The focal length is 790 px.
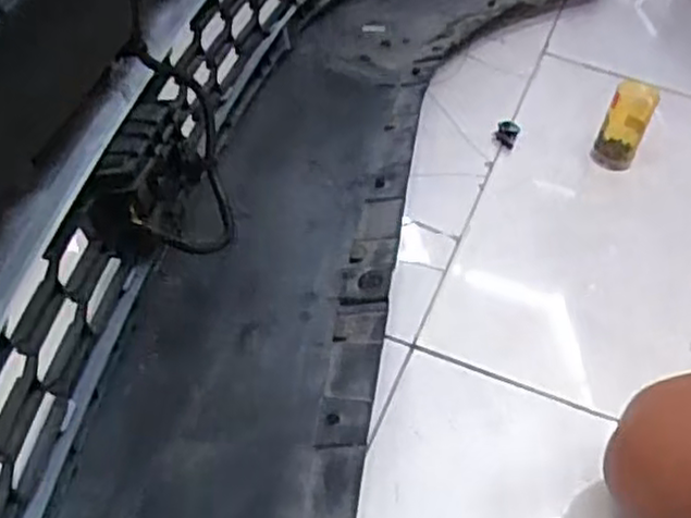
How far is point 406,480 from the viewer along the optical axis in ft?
2.031

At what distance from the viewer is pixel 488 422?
25.82 inches

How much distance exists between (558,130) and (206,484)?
0.646 m

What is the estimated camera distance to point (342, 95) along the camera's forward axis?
0.971m

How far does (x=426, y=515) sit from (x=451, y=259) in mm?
287

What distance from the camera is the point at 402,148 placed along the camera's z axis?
0.887m

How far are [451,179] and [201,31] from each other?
0.312 meters

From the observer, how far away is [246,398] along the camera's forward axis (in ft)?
2.111

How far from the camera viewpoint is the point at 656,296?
0.836 m

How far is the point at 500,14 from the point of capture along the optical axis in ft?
3.720

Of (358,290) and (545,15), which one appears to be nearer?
(358,290)

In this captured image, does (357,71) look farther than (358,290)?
Yes

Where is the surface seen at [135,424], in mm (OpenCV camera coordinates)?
(-160, 126, 609)

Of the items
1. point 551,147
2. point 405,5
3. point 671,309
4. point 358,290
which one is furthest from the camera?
point 405,5

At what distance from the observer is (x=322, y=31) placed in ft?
3.469

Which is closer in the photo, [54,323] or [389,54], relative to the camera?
[54,323]

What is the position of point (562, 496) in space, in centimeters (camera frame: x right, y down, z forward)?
(17.1, 18.8, 62.0)

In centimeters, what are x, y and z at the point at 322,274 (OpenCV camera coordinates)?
(-2.1, 1.5, 73.7)

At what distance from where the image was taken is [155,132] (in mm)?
650

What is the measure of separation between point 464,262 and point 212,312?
0.266m

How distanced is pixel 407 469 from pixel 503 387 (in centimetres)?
12.5

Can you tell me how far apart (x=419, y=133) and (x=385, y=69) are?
5.57 inches

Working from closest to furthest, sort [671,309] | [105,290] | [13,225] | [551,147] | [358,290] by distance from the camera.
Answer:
[13,225] < [105,290] < [358,290] < [671,309] < [551,147]
